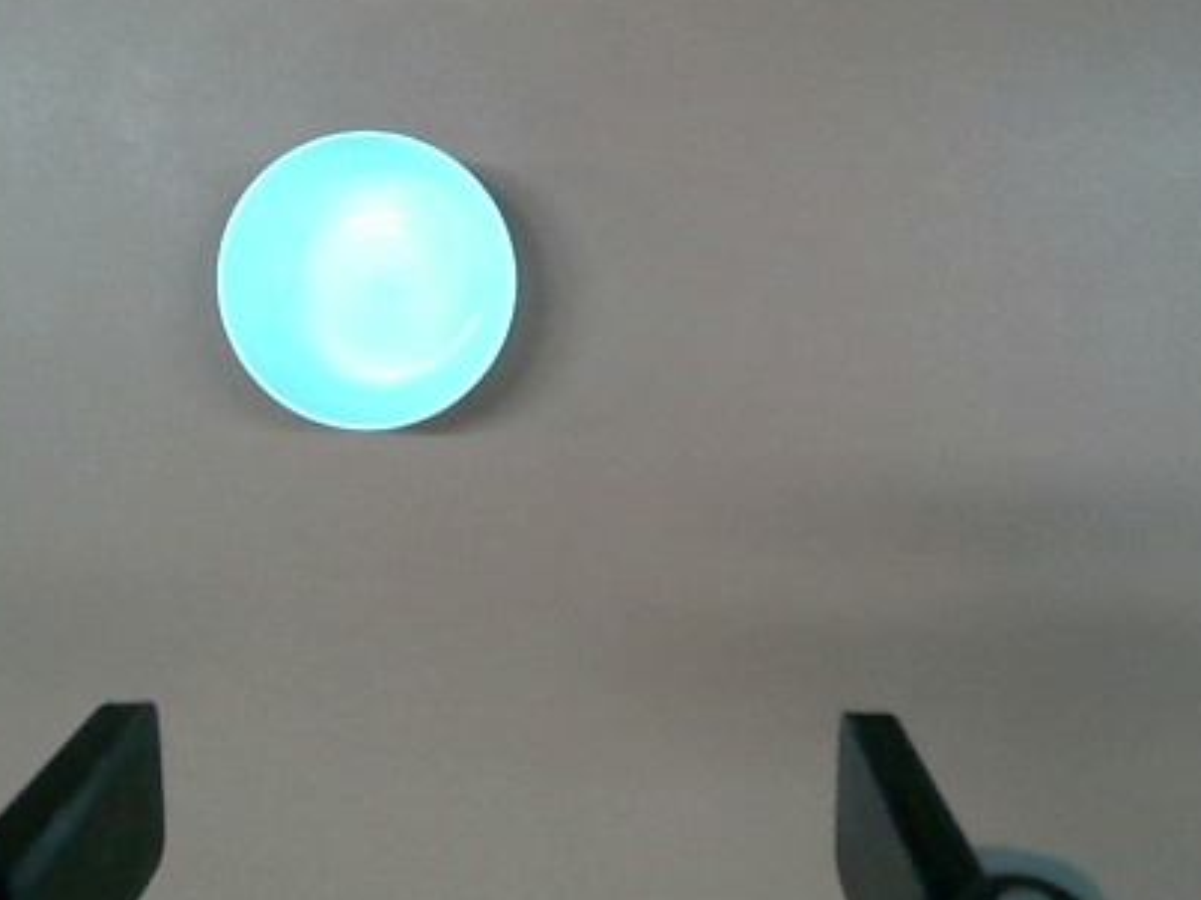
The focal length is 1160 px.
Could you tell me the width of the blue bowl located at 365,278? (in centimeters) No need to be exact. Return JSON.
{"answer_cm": 12}
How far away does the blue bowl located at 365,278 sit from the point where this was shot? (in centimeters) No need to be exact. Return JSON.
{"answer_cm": 50}
